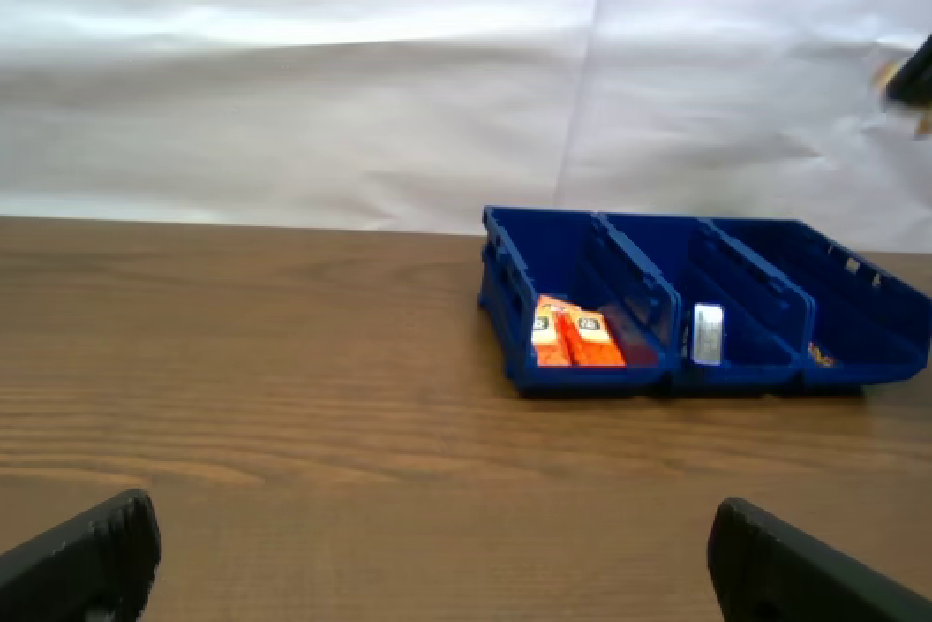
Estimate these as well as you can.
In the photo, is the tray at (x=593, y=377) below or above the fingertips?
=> Above
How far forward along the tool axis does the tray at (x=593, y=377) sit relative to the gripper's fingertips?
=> Roughly 0.254 metres
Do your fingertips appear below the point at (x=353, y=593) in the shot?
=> No
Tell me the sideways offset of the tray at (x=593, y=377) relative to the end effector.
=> 0.096 metres to the right
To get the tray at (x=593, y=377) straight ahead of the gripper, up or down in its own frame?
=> Down
